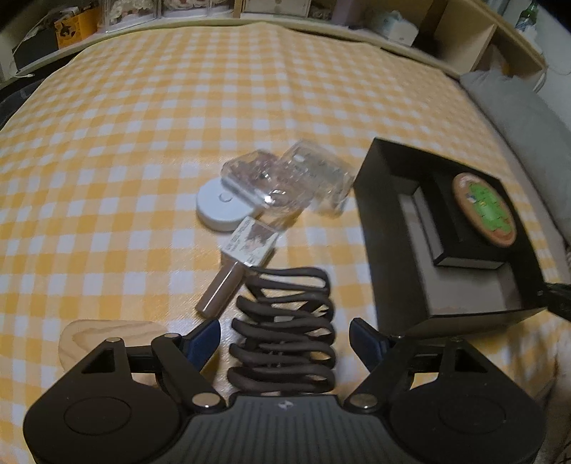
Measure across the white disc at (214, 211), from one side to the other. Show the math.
True size ≈ 3.7 cm
Opposite edges: (203, 224), (232, 193)
Size in the image = √((232 − 203)² + (224 − 193)²) = 42 px
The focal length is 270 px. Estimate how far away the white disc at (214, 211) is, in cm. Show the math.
Depth = focal length × true size / size in the image = 270 × 3.7 / 42 = 23.8 cm
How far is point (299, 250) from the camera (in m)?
0.23
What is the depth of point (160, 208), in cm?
21.9
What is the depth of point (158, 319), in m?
0.18
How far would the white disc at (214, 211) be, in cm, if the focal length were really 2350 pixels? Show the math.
Depth = focal length × true size / size in the image = 2350 × 3.7 / 42 = 207.0 cm
